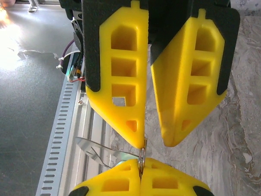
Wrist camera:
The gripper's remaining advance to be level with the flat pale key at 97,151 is 203 mm.
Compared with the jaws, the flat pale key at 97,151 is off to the left.
